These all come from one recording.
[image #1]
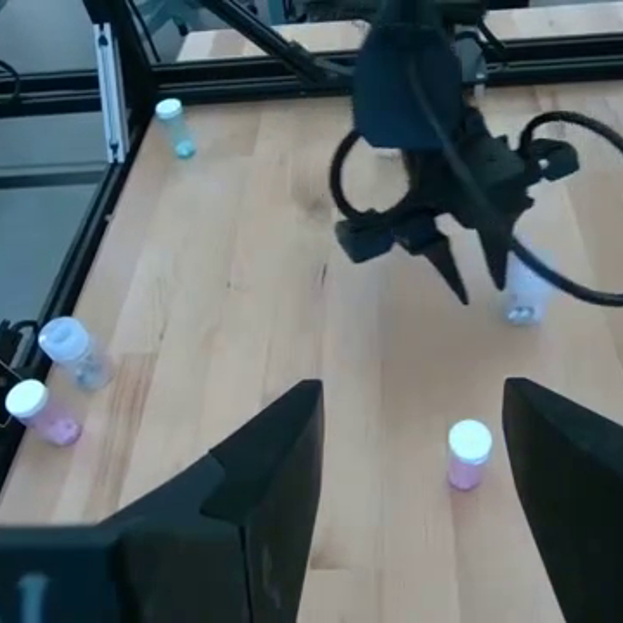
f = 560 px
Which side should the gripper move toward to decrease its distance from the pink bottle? Left.
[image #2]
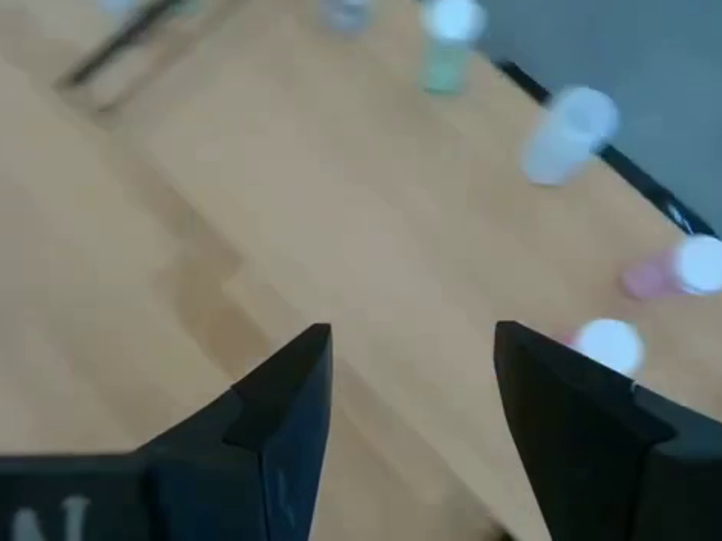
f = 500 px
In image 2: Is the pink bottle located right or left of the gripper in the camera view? Right.
